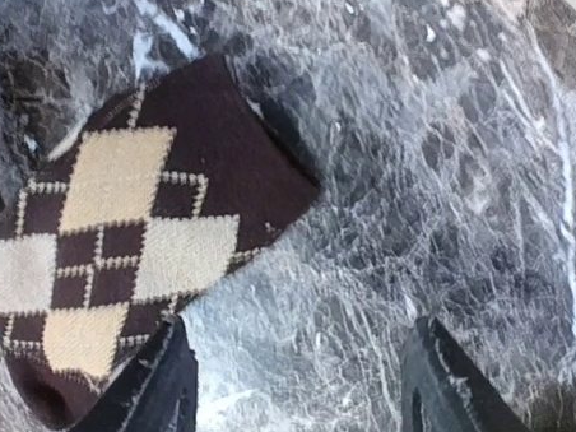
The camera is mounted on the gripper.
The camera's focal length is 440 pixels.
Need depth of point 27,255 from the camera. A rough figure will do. ~14 cm.
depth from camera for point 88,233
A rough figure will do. ~15 cm.
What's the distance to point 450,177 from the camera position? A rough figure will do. ~17 cm.
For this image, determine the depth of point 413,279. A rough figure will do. ~17 cm.
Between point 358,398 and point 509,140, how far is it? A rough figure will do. ~13 cm.
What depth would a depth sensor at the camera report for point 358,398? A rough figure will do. ~18 cm.
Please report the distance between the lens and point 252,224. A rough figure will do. ~16 cm.
